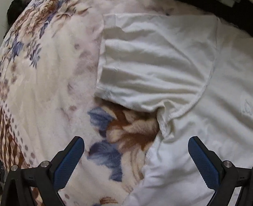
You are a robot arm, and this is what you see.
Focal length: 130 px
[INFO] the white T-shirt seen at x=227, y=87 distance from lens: 17 cm
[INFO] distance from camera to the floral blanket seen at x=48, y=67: 25 cm
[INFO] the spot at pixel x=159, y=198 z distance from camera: 17 cm
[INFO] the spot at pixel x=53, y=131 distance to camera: 22 cm
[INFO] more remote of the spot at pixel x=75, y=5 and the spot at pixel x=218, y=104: The spot at pixel x=75, y=5
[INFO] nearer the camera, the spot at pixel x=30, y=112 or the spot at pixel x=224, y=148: The spot at pixel x=224, y=148
